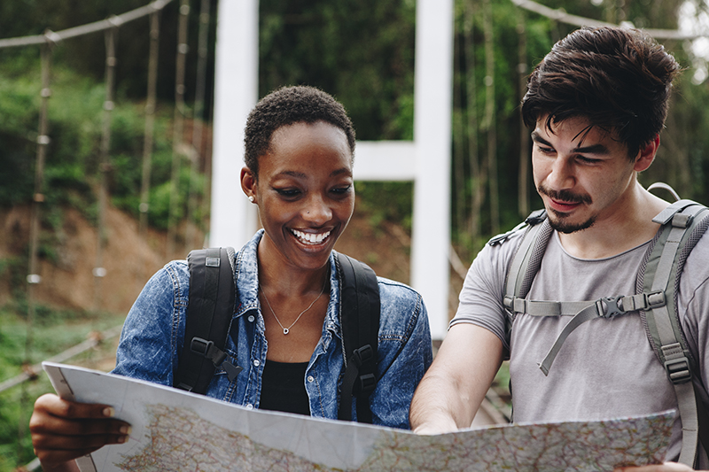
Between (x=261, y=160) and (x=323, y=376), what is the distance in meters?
0.36

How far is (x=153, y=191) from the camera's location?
8758mm

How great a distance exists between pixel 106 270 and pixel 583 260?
25.3 ft

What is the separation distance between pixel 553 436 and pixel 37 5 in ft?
33.3

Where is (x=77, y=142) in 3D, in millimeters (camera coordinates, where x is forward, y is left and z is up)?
(7965, 3488, 1183)

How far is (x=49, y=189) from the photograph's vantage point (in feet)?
25.4

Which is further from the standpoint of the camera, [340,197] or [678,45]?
[678,45]

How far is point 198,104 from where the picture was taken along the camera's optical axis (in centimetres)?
692

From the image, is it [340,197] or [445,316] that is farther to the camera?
[445,316]

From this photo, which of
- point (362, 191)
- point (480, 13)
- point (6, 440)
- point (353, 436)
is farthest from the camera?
point (362, 191)

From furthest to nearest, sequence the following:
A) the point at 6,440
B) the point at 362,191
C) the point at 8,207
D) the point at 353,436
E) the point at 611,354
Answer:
the point at 362,191 → the point at 8,207 → the point at 6,440 → the point at 611,354 → the point at 353,436

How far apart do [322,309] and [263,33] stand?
367 inches

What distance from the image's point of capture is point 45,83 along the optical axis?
2.62m

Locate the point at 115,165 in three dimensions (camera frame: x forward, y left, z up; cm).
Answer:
(865, 327, 97)

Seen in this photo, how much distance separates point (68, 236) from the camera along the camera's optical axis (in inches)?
305

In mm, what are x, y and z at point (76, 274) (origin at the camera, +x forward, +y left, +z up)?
(7531, 3308, -464)

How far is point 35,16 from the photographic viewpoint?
9031mm

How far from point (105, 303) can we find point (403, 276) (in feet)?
15.1

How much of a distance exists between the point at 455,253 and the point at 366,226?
1.92 meters

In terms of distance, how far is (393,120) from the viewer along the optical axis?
33.6 ft

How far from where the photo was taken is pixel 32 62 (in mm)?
8805

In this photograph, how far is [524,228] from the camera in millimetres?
1133

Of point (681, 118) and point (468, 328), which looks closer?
point (468, 328)
